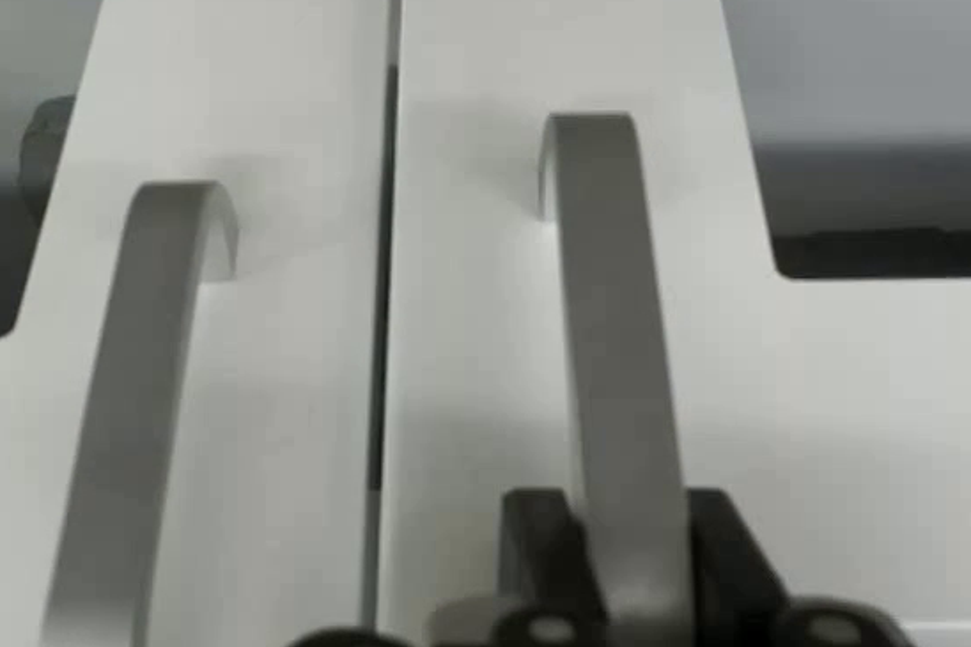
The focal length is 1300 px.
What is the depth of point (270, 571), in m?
0.197
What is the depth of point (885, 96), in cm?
42.9
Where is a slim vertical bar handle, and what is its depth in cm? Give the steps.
Location: (628, 491)
Opposite edges: (572, 424), (674, 410)
Size in pixels = √((674 − 572)² + (424 − 410)²) = 103 px
Physical size ≈ 1.3 cm
Depth = focal length × physical size / size in pixels = 1300 × 1.3 / 103 = 16.4 cm
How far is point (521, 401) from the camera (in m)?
0.206
